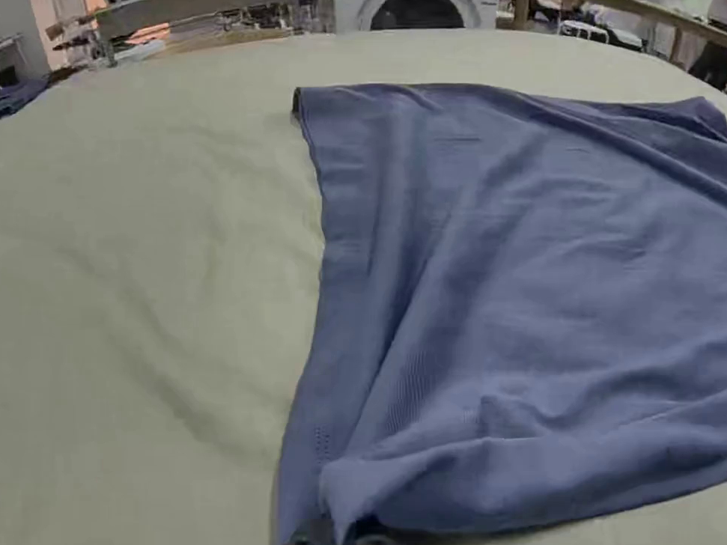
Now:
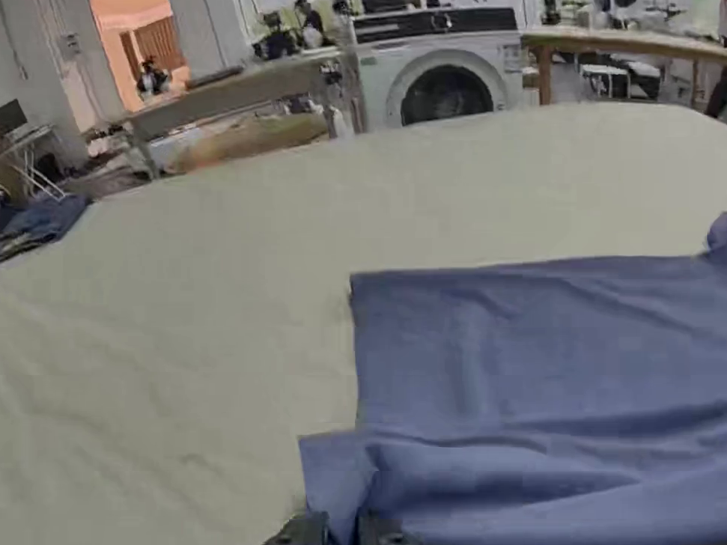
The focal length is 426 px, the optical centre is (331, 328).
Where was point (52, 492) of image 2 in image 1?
out of view
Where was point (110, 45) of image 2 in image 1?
out of view
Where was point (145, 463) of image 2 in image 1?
[65, 249]
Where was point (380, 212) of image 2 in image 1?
[335, 78]
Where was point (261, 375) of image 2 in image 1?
[196, 177]
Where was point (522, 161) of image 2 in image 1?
[482, 60]
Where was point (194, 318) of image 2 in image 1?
[137, 146]
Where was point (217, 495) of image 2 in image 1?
[132, 265]
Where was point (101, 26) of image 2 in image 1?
out of view
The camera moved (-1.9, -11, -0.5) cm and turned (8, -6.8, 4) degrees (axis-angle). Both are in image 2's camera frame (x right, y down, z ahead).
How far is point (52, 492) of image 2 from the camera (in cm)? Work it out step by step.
In image 1: out of view, so can't triangulate
Depth ≈ 28.9 cm
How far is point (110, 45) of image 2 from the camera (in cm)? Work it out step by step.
In image 1: out of view, so can't triangulate
Depth ≈ 474.1 cm
